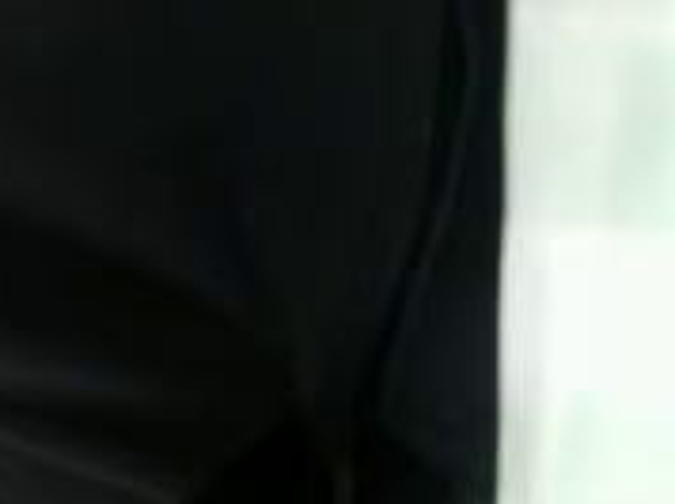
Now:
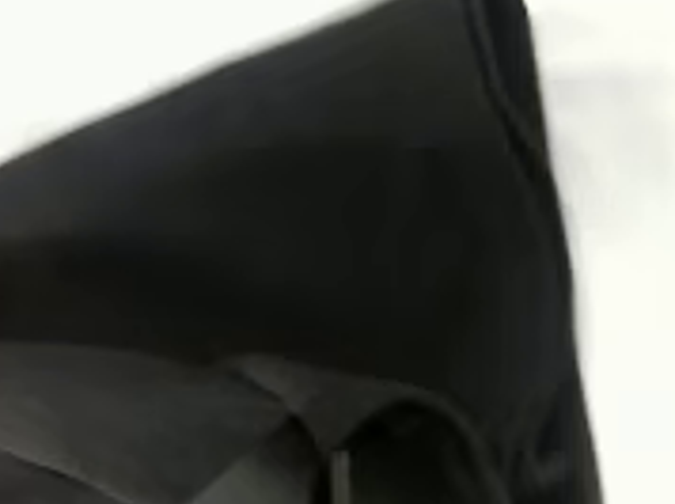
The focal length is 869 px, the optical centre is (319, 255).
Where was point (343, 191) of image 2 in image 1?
[250, 76]
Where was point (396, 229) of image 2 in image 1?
[311, 123]
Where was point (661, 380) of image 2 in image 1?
[568, 283]
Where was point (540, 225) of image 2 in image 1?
[469, 132]
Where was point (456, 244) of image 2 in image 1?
[378, 144]
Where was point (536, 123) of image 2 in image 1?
[481, 29]
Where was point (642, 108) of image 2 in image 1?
[597, 31]
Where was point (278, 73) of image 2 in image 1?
out of view
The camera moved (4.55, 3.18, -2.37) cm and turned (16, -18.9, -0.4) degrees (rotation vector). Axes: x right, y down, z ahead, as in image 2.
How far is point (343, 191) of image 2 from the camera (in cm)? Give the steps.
Same point in image 1: (250, 76)
Lens distortion: small
With the camera's turn undone = (250, 76) rotated by (-16, 18.9, 0.4) degrees = (542, 322)
Parallax in x = 542 - 343 = 199 px
Pixels from centre = 542 - 319 = 223 px
Depth = (focal length · move right - pixels from centre · move ahead) / parallax = (869 · 4.55 - 223 · (-2.37)) / 199 = (3953.95 - (-528.51)) / 199 = 4482.46 / 199 = 22.5 cm
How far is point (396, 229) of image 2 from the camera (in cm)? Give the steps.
Same point in image 1: (311, 123)
Lens distortion: small
With the camera's turn undone = (311, 123) rotated by (-16, 18.9, 0.4) degrees = (609, 370)
Parallax in x = 609 - 396 = 213 px
Pixels from centre = 609 - 319 = 290 px
Depth = (focal length · move right - pixels from centre · move ahead) / parallax = (869 · 4.55 - 290 · (-2.37)) / 213 = (3953.95 - (-687.3)) / 213 = 4641.25 / 213 = 21.8 cm
